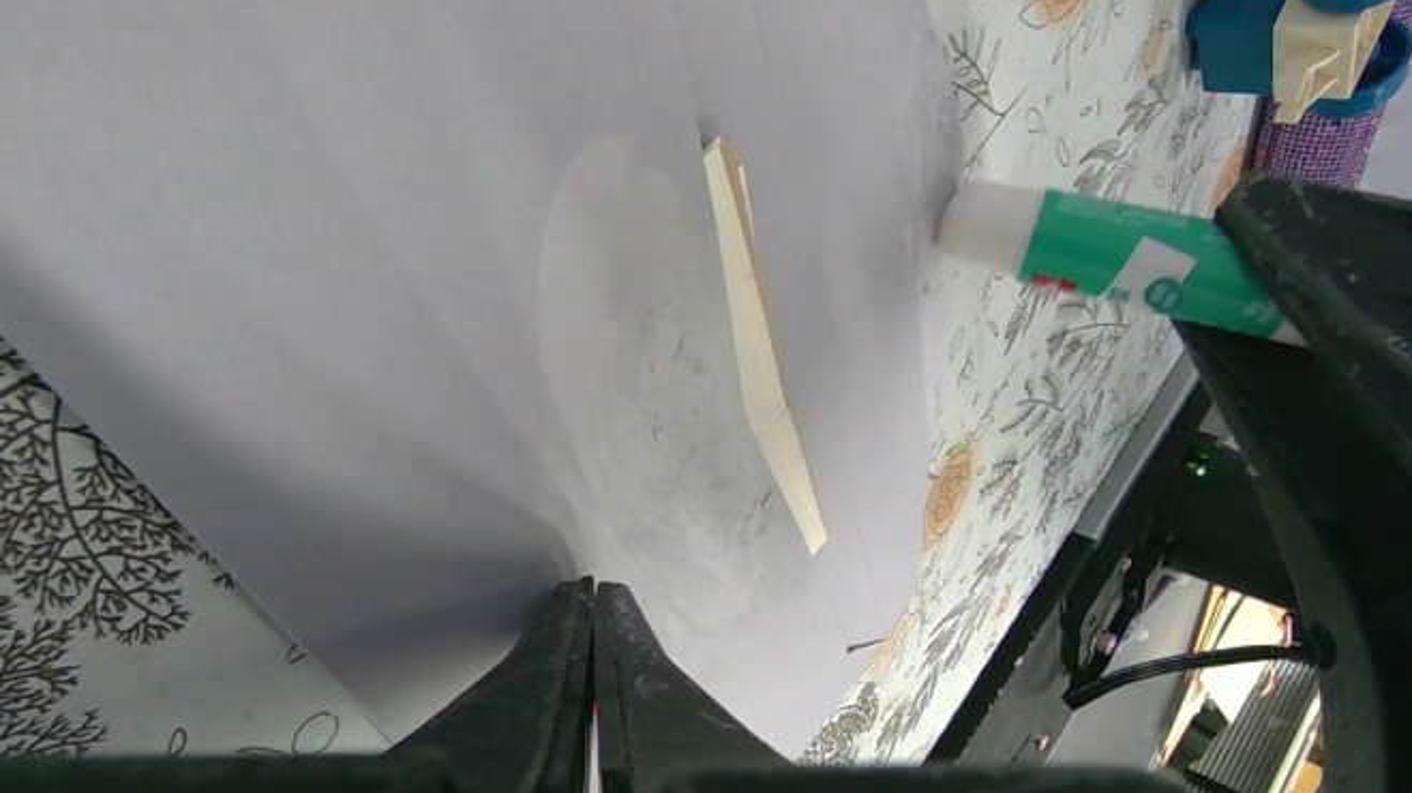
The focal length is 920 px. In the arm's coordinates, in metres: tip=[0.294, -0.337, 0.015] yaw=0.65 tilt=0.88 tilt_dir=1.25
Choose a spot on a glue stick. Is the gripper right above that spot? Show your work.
Glue stick: pixel (1108, 249)
Going straight down, the gripper lands at: (569, 590)
Offset right in the image ≈ 0.109 m
Offset up in the image ≈ 0.048 m
Image right, in the arm's axes = (cos(yaw), sin(yaw)) = (cos(0.65), sin(0.65)) = (0.796, 0.605)
Image up, in the arm's axes = (-sin(yaw), cos(yaw)) = (-0.605, 0.796)
Move = offset right · image right + offset up · image up = 0.109 · (0.796, 0.605) + 0.048 · (-0.605, 0.796) = (0.058, 0.104) m
New position = tip + move = (0.294, -0.337) + (0.058, 0.104) = (0.352, -0.233) m
Distance to move = √(0.058² + 0.104²) = 0.119 m
Lined up (within 0.02 m)? 0.119 ≥ 0.02, so no
